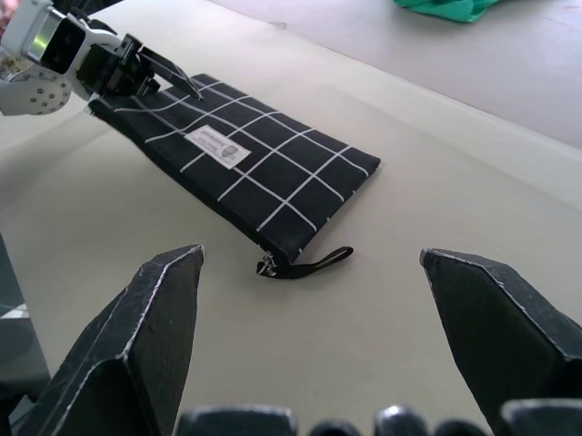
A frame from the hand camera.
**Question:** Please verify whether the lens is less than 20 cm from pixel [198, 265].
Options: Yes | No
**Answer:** Yes

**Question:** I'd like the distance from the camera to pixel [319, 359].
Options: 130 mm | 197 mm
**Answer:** 197 mm

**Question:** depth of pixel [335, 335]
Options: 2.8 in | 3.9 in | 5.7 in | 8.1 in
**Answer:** 8.1 in

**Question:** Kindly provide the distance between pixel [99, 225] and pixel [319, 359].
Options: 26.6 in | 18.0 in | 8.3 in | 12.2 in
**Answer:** 8.3 in

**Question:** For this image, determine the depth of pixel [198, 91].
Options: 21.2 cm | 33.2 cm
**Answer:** 33.2 cm

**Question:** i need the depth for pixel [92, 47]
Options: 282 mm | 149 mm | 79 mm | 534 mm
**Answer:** 282 mm

